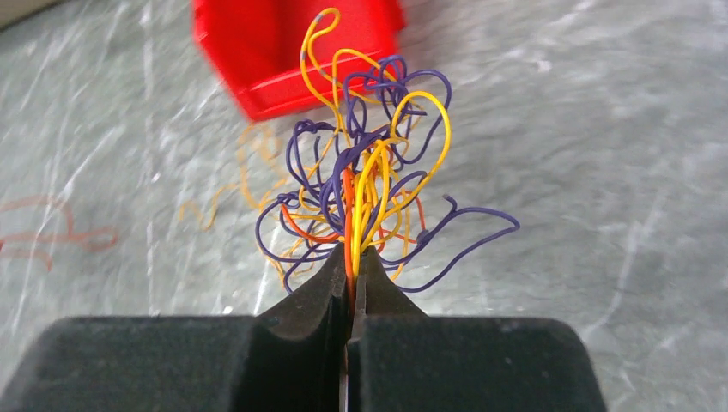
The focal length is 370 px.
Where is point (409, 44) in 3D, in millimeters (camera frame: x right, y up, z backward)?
(28, 115, -266)

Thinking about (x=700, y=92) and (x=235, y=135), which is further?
(x=235, y=135)

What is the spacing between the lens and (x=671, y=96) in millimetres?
210

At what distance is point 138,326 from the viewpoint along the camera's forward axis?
3.3 cm

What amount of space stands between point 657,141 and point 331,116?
8.19 inches

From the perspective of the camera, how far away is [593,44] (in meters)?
0.225

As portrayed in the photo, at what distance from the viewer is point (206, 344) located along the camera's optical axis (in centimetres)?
3.2

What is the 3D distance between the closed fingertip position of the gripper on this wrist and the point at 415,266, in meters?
0.110

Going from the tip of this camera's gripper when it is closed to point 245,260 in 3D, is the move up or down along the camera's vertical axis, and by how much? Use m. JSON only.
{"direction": "down", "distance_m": 0.026}

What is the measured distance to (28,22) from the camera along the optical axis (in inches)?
16.83

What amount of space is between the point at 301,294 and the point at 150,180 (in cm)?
31.4

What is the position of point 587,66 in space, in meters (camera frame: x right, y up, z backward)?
(0.133, 0.084, -0.226)

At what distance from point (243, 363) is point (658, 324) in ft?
0.806

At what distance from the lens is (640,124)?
0.700ft

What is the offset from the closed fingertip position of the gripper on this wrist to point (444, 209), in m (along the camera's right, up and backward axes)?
(0.055, 0.015, -0.098)

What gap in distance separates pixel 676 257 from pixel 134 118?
43.8 centimetres

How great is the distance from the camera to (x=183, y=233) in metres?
0.322

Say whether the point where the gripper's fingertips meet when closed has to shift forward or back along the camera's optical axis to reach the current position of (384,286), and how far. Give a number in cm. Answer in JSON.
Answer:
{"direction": "back", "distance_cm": 5.3}

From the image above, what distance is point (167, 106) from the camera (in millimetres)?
341

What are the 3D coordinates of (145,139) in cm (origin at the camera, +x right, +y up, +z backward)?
(-21.2, 6.1, -34.8)

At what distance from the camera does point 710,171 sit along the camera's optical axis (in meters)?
0.200

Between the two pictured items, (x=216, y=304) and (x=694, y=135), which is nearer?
(x=694, y=135)

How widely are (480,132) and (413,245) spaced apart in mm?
86

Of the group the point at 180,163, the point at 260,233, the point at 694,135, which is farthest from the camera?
the point at 180,163

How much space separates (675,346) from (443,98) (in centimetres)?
19.6

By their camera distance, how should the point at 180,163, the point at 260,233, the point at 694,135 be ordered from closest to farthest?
the point at 694,135 < the point at 260,233 < the point at 180,163

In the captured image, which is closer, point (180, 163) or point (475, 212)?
point (475, 212)
